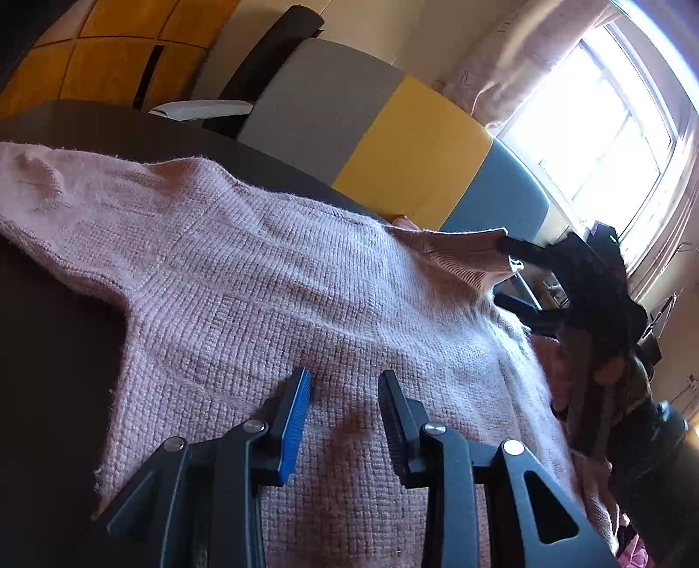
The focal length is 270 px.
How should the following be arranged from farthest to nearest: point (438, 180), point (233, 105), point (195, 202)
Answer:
point (438, 180)
point (233, 105)
point (195, 202)

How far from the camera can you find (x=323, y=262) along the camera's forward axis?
0.191 metres

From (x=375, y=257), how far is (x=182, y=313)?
163 millimetres

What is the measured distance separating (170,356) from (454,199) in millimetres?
972

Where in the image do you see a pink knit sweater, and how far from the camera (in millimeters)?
(271, 271), 162 millimeters

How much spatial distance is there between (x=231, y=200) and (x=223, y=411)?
16.5 centimetres

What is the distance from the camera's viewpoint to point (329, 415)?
0.392ft

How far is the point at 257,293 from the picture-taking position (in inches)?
5.76

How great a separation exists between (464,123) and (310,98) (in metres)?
0.520

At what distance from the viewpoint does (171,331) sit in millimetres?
108

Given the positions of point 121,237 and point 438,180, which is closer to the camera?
point 121,237

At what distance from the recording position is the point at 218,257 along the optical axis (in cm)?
15.1

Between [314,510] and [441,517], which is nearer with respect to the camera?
[441,517]

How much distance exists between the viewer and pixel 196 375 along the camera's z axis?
0.103 m

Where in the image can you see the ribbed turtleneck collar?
(462, 253)

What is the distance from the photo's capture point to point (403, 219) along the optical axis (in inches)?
33.58

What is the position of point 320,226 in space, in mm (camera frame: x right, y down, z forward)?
(-21, -66, 226)

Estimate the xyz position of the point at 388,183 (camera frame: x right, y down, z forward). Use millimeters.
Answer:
(143, -401, 829)

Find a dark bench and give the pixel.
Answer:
[52,349]

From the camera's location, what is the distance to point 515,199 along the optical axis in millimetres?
844
